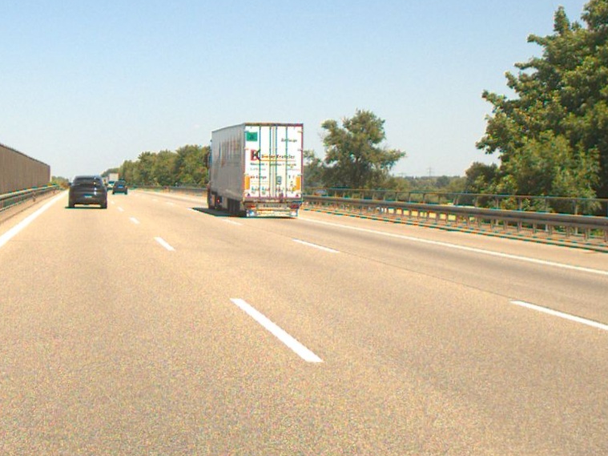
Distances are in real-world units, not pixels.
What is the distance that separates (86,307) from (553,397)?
719cm

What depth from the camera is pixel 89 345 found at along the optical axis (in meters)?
11.8

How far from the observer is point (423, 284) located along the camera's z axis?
20182mm

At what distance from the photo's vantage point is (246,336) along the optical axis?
12958 millimetres

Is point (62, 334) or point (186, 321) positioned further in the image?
point (186, 321)

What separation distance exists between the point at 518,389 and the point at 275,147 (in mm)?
45876

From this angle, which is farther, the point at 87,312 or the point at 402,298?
the point at 402,298

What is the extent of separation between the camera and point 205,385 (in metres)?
9.91

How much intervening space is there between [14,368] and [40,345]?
156 cm

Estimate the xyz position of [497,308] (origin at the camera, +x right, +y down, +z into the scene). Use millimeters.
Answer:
(2351, 941, 16364)

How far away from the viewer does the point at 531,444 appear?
7943mm

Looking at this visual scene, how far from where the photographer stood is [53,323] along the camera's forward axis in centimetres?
1362

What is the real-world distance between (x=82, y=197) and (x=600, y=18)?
1019 inches

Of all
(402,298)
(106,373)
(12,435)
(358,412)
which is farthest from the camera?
(402,298)

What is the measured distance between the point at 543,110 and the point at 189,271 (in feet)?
106

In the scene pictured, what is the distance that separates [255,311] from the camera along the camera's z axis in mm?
15323

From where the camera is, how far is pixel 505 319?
15.2m

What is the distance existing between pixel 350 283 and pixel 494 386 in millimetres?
9869

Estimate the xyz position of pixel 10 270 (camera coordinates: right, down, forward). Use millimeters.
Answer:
(-4897, 682, 21272)

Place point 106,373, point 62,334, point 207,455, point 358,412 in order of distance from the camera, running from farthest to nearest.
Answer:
point 62,334
point 106,373
point 358,412
point 207,455

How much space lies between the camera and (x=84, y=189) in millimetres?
63850

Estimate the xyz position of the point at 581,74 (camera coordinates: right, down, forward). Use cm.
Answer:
(1031, -553, 4997)

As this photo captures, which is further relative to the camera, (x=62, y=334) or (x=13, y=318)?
(x=13, y=318)
